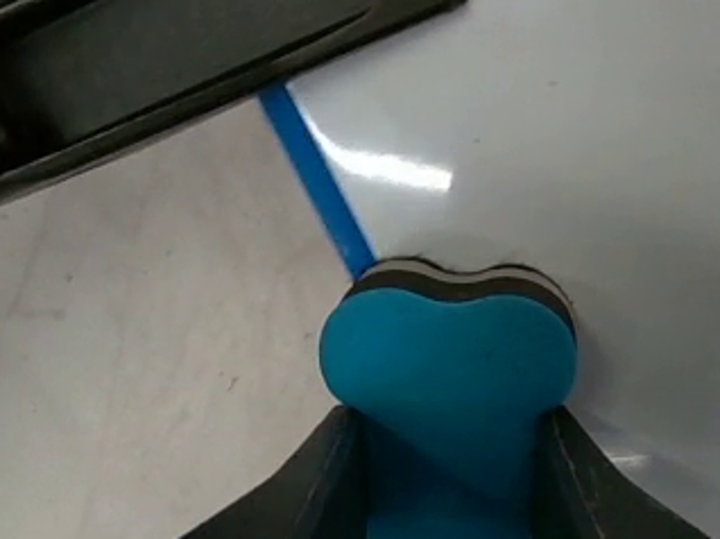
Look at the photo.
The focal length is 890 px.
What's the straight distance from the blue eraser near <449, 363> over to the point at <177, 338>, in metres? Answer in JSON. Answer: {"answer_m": 0.191}
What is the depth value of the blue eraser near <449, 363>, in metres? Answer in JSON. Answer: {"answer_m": 0.135}
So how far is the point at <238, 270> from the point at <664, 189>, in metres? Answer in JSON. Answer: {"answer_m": 0.192}
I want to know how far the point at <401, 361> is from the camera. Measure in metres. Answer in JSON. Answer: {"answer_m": 0.136}
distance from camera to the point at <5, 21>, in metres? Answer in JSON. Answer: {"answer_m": 0.141}
